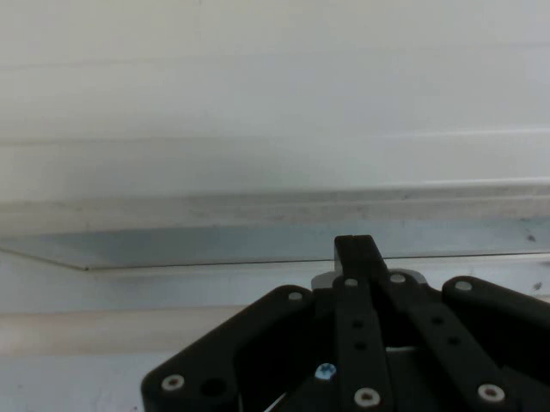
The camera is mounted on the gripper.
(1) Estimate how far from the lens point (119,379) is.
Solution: Somewhere near 48.3 cm.
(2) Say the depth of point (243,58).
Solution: It's roughly 20.2 cm from the lens.
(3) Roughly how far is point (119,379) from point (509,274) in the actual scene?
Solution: Around 36.6 cm, point to point.
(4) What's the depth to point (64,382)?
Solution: About 48.6 cm from the camera.
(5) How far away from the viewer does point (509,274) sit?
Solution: About 46.9 cm from the camera.
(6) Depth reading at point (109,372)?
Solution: The camera is 48.5 cm from point (109,372).
